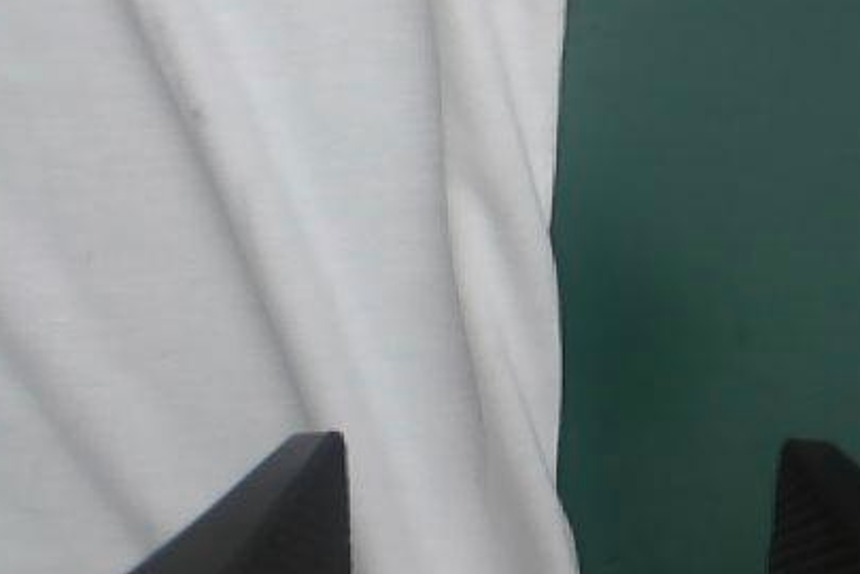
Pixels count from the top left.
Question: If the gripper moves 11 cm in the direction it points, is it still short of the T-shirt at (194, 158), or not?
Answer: yes

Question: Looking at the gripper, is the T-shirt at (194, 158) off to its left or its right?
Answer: left

